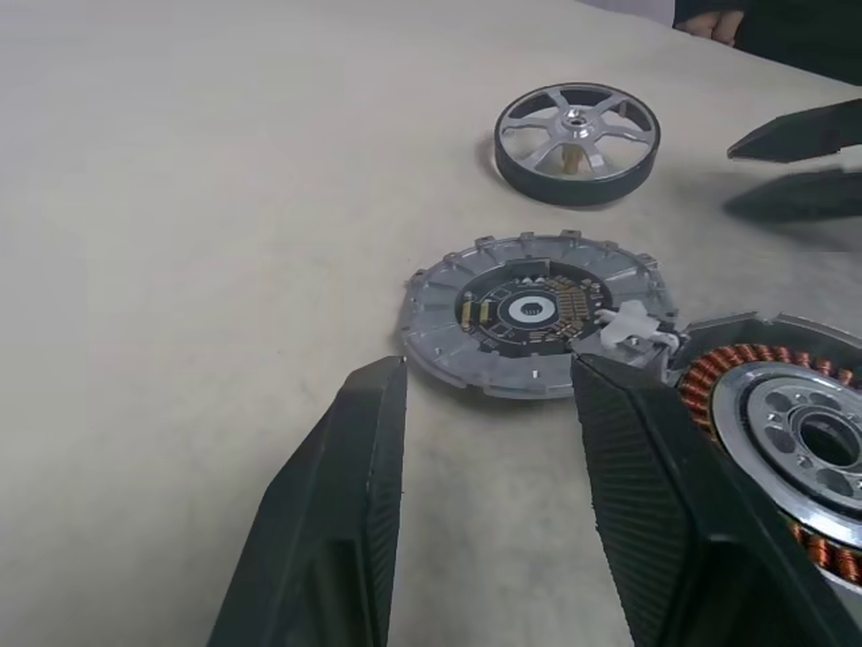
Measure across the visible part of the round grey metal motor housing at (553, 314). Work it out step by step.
Physical span ≈ 7.9 cm
Edges: (401, 320), (674, 310)
Span in pixels = √((674 - 401)² + (320 - 310)²) = 273 px
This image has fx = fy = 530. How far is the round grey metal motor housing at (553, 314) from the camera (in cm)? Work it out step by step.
Depth = focal length · physical span / span in pixels = 530 · 7.9 / 273 = 15.3 cm
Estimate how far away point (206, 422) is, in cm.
14.2
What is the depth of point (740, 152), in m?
0.238
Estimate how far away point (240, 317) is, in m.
0.175
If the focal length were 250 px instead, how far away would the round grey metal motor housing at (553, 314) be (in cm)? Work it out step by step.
Depth = focal length · physical span / span in pixels = 250 · 7.9 / 273 = 7.2 cm
